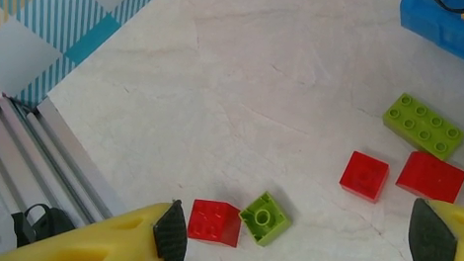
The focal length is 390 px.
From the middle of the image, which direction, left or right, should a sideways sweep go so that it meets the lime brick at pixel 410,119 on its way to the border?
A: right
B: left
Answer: A: right
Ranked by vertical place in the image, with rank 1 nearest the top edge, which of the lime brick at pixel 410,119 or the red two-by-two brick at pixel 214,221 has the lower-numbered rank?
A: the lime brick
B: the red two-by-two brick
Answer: A: the lime brick
